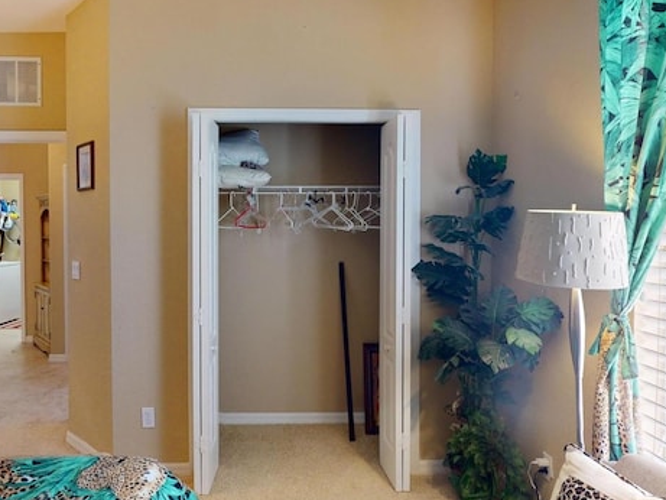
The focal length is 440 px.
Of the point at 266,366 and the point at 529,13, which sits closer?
the point at 529,13

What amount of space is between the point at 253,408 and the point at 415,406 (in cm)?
129

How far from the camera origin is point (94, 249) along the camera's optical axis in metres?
2.66

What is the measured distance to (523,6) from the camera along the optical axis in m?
2.22

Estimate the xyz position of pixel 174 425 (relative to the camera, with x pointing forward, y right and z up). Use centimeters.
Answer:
(262, -94, -103)

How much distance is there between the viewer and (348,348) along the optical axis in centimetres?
322

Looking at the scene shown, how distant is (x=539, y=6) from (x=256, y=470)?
2.90 metres

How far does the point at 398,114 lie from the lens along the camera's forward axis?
2.35 meters

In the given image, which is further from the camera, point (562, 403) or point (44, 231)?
point (44, 231)

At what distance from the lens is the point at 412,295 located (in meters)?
2.46

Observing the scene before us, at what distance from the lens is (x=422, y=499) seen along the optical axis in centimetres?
238

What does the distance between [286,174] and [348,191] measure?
50cm

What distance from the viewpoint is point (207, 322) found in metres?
2.34

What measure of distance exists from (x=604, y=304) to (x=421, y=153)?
4.15ft

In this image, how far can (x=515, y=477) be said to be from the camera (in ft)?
6.70

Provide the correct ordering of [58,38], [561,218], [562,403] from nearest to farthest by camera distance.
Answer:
[561,218] → [562,403] → [58,38]

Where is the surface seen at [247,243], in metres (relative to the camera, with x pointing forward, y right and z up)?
(3.18, -0.62, 0.05)

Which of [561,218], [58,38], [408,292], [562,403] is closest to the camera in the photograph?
[561,218]

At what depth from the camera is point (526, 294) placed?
2.24m

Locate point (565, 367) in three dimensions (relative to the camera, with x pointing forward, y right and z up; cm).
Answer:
(193, 101, -51)

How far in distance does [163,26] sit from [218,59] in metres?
0.37

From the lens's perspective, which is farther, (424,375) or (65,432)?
(65,432)

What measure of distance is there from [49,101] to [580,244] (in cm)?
348
